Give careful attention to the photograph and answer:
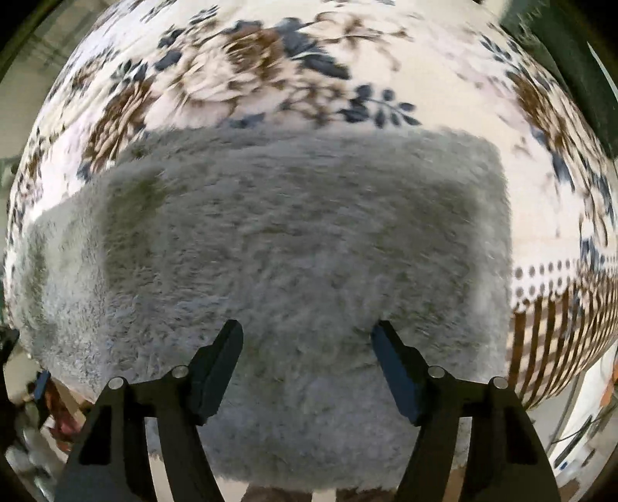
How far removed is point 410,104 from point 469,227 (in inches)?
5.79

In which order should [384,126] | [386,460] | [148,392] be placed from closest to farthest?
1. [148,392]
2. [386,460]
3. [384,126]

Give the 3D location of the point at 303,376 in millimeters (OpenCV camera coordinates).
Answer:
(-2, 64, 132)

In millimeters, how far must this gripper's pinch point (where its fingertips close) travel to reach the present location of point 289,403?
48

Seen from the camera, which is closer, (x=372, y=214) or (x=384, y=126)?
(x=372, y=214)

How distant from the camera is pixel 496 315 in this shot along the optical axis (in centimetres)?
12.1

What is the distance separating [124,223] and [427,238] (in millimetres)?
202

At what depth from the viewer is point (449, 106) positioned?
0.580ft

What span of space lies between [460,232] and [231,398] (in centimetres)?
17.3

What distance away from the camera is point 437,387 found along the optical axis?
0.06 meters

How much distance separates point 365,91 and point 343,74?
33mm

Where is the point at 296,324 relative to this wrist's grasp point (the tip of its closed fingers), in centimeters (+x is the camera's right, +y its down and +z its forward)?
(-0.6, -0.4, 0.3)

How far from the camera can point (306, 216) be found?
0.421 feet

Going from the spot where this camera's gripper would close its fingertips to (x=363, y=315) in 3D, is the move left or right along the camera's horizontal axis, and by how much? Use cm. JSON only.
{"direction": "right", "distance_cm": 3.0}

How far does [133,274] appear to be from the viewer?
14.3cm

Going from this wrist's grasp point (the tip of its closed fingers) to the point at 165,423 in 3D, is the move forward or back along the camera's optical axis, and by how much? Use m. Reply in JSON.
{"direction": "back", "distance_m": 0.081}

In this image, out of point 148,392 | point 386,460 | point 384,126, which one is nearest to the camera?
point 148,392

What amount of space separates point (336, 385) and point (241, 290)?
0.08 metres

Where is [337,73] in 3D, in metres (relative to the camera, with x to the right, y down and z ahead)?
(0.032, -0.195, 0.190)

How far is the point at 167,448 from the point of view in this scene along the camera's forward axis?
0.04 meters

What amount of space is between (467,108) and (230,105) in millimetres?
250

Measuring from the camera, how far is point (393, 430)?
0.12 metres

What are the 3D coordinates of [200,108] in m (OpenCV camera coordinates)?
(-0.113, -0.169, 0.204)

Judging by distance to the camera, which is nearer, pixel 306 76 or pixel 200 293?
pixel 200 293

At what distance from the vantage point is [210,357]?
82mm

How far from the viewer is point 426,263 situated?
0.12m
